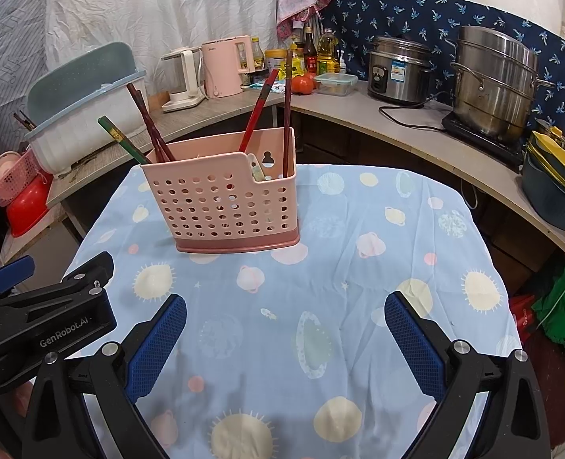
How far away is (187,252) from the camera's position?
0.344 meters

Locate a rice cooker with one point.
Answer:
(400, 69)

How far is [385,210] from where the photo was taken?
368 millimetres

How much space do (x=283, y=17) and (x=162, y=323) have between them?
1.336m

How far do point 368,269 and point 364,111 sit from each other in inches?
23.52

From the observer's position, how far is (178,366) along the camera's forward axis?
223mm

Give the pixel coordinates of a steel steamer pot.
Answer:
(495, 85)

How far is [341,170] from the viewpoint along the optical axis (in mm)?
434

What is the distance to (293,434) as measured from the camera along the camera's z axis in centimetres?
17.0

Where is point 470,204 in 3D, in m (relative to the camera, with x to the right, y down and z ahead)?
(0.484, -0.063, 0.498)

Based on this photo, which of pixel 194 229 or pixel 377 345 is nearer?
pixel 377 345

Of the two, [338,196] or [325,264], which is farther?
[338,196]

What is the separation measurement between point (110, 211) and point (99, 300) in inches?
17.18

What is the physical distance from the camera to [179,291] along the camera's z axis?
0.972 feet

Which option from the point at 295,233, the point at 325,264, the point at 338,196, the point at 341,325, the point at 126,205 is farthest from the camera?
the point at 126,205

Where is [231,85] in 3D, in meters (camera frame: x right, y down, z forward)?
(-0.192, -0.535, 0.792)

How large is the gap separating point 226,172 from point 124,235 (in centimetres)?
26.0

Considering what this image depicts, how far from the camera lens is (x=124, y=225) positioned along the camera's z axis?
1.285 ft

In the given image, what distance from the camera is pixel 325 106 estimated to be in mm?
722
